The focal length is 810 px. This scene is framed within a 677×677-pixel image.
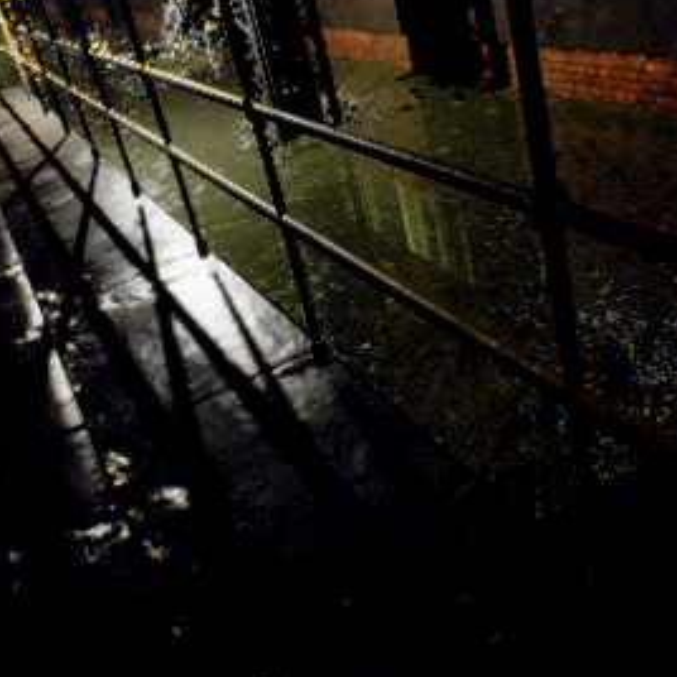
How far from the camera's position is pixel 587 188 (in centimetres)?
870

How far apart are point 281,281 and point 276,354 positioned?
11.8 m

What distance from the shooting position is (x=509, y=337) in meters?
10.9

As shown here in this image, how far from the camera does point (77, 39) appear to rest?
23.2 metres

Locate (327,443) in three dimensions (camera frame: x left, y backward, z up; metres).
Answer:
(0.05, -2.46, -0.29)

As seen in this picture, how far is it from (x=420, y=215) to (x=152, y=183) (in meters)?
11.5

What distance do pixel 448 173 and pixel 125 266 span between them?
2713 millimetres

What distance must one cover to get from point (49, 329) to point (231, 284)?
79cm

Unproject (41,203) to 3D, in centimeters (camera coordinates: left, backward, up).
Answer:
(201, -518, 91)

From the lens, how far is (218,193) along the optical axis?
18.8 meters

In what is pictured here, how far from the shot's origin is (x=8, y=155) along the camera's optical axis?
6.64 metres

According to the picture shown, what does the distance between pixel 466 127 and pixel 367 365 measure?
3317 millimetres

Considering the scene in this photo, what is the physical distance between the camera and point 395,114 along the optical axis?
11.4 metres

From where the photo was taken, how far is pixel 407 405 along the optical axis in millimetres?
10984

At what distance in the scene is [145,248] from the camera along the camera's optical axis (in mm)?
4065

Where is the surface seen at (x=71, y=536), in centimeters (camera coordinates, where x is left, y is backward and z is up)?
(71, -215, -51)

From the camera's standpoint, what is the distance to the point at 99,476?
2.36m
